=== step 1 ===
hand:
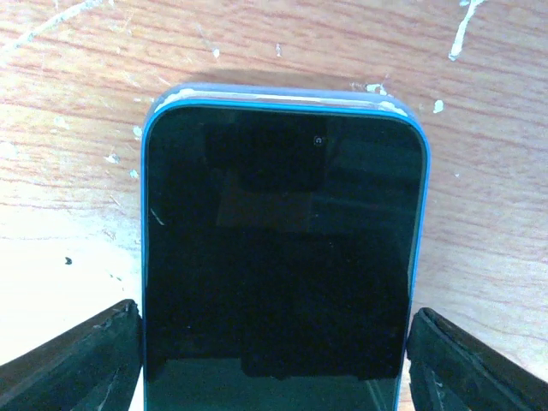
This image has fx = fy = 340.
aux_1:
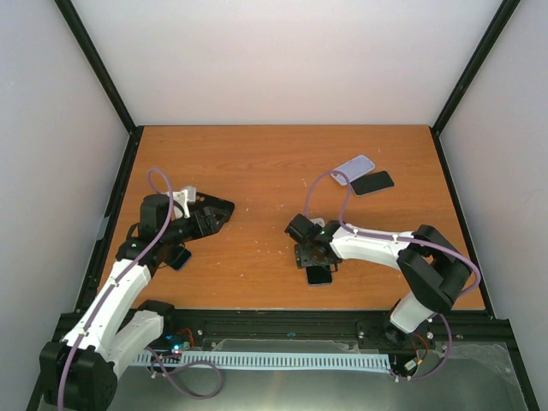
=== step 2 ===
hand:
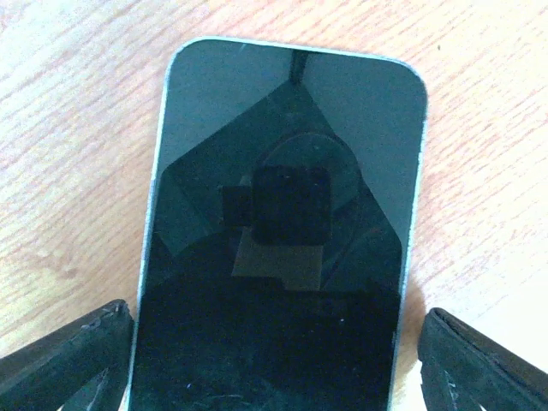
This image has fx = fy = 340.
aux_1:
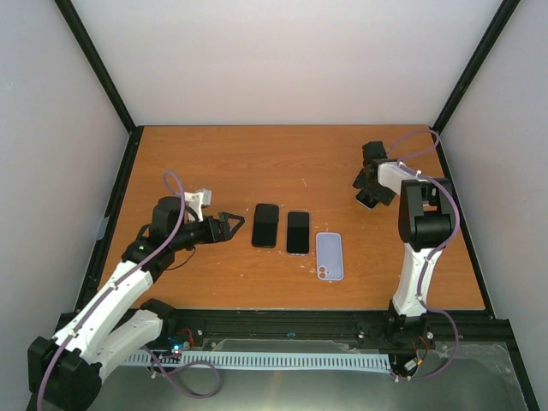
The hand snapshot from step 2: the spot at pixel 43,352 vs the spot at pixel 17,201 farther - The spot at pixel 17,201.
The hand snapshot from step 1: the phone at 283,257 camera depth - 8.9 centimetres.
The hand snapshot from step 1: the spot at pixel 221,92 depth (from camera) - 8.6 centimetres.
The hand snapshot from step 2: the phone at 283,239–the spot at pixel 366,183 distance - 2.8 centimetres.
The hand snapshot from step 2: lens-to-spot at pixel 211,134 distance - 9.4 centimetres.
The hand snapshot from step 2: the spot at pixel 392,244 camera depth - 9.4 centimetres.
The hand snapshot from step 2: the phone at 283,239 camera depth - 9.4 centimetres.
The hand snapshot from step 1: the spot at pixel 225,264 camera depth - 8.8 centimetres.
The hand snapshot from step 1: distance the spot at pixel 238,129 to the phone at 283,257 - 3.5 centimetres.
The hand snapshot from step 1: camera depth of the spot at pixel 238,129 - 8.1 centimetres.
